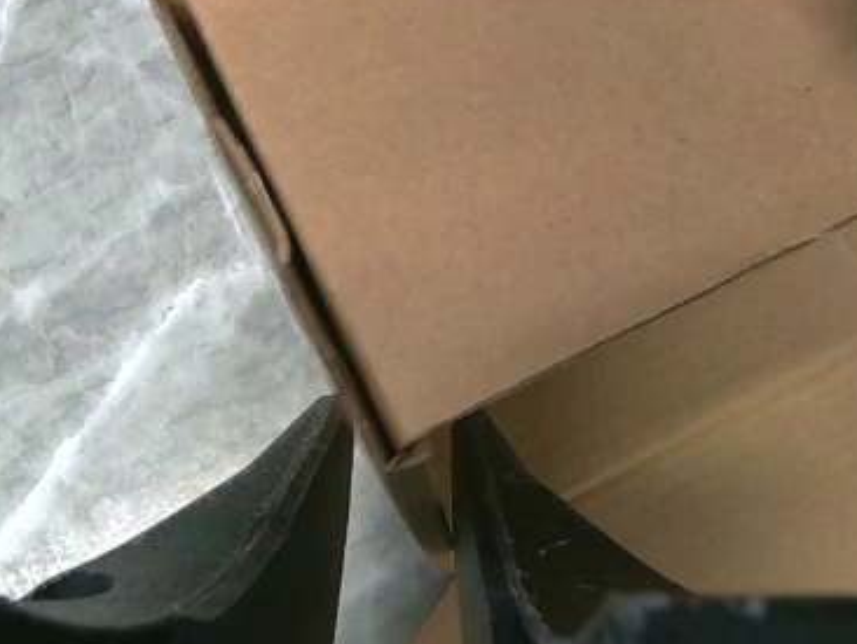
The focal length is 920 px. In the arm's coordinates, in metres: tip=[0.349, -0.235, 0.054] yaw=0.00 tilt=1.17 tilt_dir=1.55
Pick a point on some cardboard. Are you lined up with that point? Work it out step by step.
Cardboard: pixel (593, 38)
Going straight down, the gripper lands at: (400, 421)
Offset right in the image ≈ 0.018 m
Offset up in the image ≈ 0.029 m
Image right, in the arm's axes = (cos(yaw), sin(yaw)) = (cos(0.00), sin(0.00)) = (1.000, 0.000)
Image up, in the arm's axes = (-sin(yaw), cos(yaw)) = (0.000, 1.000)
Move = offset right × image right + offset up × image up = 0.018 × (1.000, 0.000) + 0.029 × (0.000, 1.000) = (0.018, 0.029) m
Goal = tip + move = (0.349, -0.235) + (0.018, 0.029) = (0.367, -0.206) m
Length of the move = √(0.018² + 0.029²) = 0.034 m
Lined up (within 0.02 m)? 0.034 ≥ 0.02, so no
